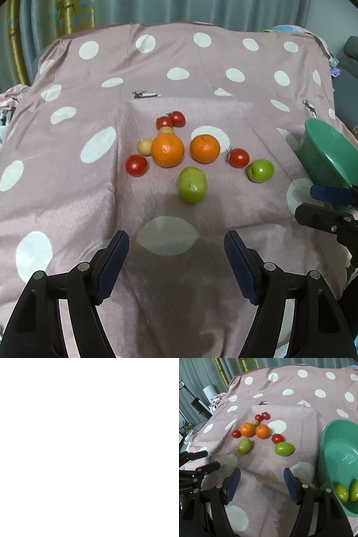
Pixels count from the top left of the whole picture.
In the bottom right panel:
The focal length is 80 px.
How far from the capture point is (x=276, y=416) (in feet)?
0.988

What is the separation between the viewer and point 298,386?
1.278 ft

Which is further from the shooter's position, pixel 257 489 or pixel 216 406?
pixel 216 406

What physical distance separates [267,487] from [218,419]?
1.519 ft

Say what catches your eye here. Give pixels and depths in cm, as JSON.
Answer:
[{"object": "white cylinder", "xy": [209, 392], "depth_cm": 74.7}, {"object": "green bowl", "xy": [331, 440], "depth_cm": 16.8}]

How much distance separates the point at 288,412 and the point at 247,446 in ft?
0.627

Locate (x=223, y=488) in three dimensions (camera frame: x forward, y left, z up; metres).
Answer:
(0.068, 0.044, -0.041)

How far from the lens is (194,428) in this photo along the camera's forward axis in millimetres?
718

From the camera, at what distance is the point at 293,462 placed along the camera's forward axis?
176 millimetres

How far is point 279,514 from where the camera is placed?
0.115 metres

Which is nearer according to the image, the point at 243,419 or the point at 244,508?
the point at 244,508

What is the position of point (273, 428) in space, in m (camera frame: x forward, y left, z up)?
(0.273, -0.016, 0.062)

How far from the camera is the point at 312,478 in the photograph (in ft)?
0.417

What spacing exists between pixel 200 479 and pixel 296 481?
5.41 inches

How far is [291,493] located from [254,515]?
10.6 centimetres

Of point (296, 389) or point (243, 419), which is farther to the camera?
point (296, 389)

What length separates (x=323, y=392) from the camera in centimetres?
33.3

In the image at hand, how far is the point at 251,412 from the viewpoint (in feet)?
1.094
